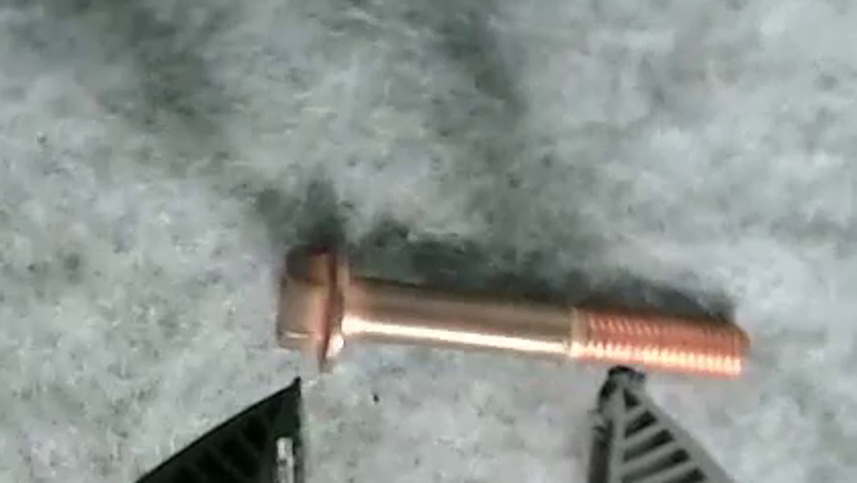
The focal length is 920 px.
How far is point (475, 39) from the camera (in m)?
0.15
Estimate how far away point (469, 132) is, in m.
0.15
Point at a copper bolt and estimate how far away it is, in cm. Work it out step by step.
Location: (498, 328)
Edges: (279, 300), (725, 378)
Size in the image = sqrt((725 - 279)^2 + (378 - 300)^2) = 453 px
Real size: about 7.9 cm
Distance from the camera = focal length * real size / size in the image = 920 * 7.9 / 453 = 16.0 cm
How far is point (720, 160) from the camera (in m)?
0.15
